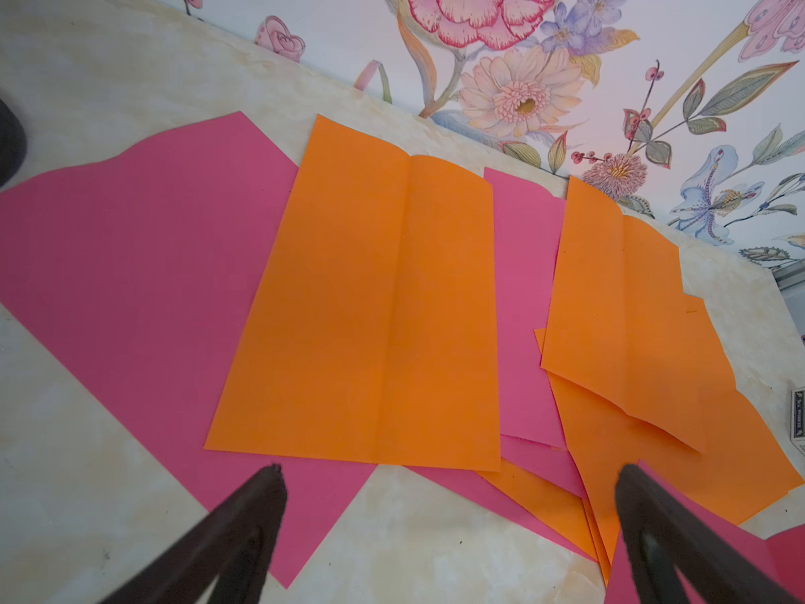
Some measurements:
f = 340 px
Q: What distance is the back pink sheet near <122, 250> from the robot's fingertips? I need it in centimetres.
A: 27.9 centimetres
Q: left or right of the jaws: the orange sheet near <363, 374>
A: left
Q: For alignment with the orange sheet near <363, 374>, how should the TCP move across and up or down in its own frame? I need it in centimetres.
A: left 6.9 centimetres, then down 8.3 centimetres
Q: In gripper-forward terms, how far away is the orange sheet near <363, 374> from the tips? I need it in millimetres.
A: 148 millimetres
